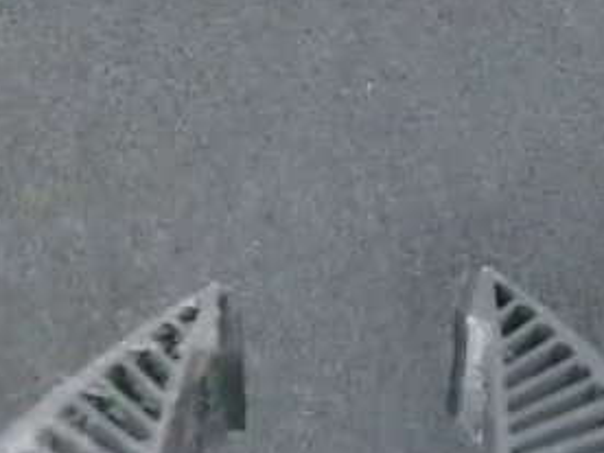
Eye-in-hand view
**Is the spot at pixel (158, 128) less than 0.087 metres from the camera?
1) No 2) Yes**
1

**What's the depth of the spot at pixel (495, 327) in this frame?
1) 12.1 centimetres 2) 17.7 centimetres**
1

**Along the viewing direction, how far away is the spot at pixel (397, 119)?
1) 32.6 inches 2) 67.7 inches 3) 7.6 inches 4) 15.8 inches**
3

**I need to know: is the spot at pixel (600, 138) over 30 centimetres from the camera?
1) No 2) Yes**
1

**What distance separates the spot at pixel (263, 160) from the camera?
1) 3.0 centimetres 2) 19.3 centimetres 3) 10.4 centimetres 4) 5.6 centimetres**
2

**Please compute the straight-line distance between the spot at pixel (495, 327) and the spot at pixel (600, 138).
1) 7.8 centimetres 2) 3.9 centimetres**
1

